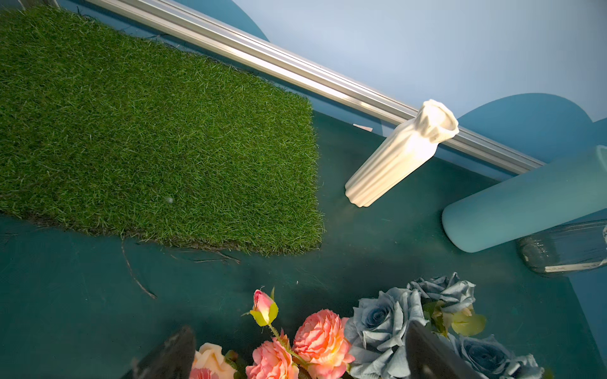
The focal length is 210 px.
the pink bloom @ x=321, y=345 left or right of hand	right
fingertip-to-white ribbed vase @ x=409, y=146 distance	23.5 centimeters
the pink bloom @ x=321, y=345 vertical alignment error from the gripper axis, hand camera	down: 13.5 centimeters
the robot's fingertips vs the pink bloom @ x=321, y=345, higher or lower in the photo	higher
